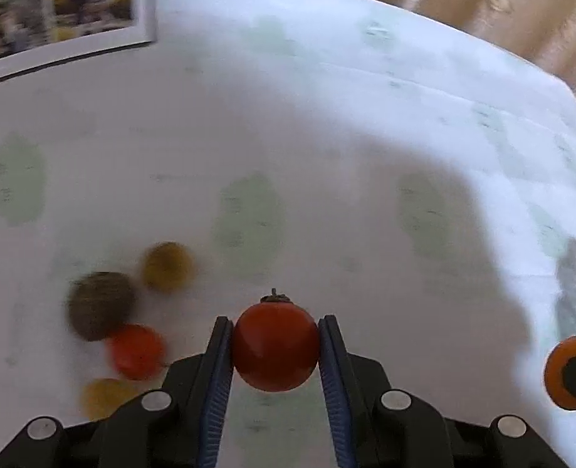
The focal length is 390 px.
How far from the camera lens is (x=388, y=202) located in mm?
258

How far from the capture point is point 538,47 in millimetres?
628

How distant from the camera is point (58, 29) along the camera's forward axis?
22.7cm

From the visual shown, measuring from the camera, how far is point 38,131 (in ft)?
0.712

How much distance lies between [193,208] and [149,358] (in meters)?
0.094

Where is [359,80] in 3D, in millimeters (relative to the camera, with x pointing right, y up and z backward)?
(62, 132, -311)

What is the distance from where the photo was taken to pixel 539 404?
215 mm

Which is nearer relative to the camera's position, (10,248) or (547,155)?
(10,248)

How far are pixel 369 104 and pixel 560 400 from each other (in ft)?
0.833

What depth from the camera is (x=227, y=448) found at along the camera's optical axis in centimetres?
16.7

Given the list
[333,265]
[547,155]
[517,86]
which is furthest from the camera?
[517,86]

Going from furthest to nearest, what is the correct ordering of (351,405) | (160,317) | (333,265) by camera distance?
(333,265)
(160,317)
(351,405)

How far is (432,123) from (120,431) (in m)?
0.323

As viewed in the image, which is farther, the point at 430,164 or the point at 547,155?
the point at 547,155

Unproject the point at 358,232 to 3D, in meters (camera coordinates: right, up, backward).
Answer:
(0.045, 0.001, -0.241)

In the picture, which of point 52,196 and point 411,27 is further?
point 411,27

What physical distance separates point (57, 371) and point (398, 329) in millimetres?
191

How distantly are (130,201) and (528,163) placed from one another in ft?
1.173

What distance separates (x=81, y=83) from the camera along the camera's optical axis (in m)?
0.244

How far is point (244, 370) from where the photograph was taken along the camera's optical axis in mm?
110

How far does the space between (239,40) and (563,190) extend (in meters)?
0.357

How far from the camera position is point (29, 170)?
0.204 metres

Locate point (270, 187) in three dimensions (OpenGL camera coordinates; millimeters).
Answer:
(-11, 29, -240)
